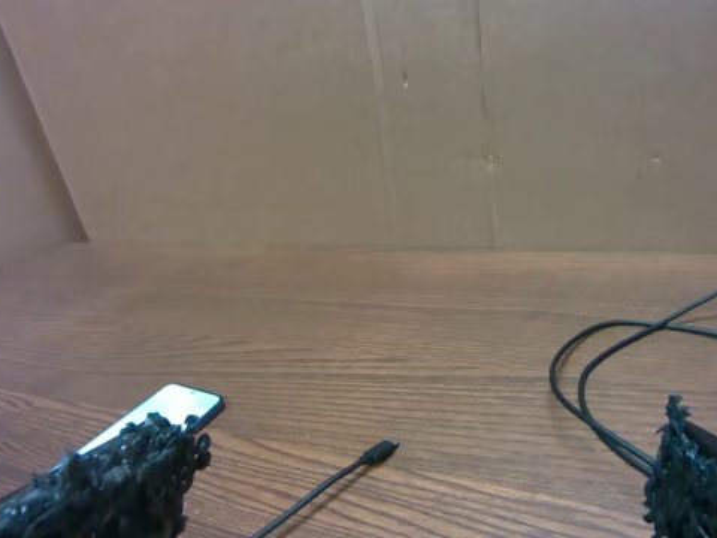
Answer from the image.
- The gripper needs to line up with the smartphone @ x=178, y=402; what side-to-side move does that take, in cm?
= left by 22
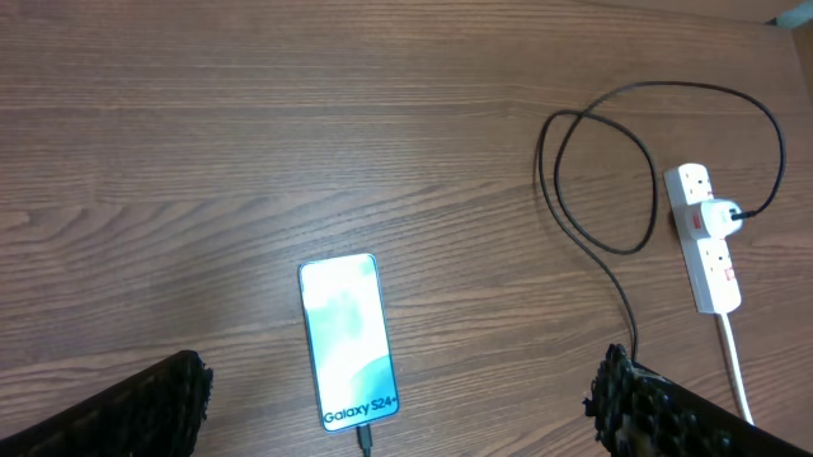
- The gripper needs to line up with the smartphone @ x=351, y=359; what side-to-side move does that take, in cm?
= left by 5
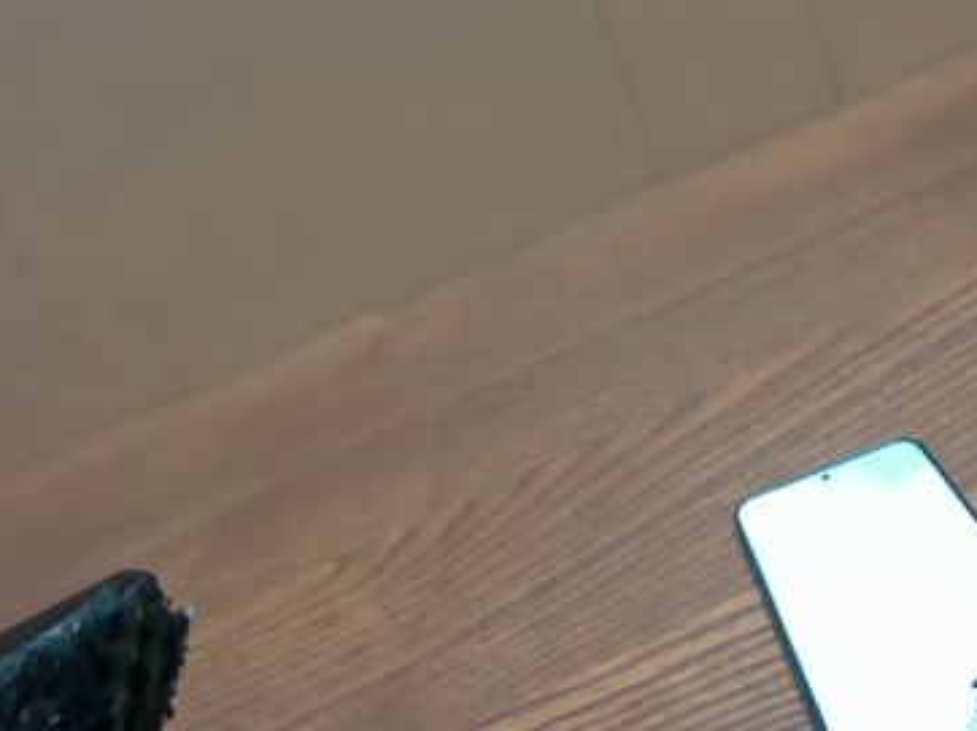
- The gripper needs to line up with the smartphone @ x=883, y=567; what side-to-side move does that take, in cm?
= right by 10
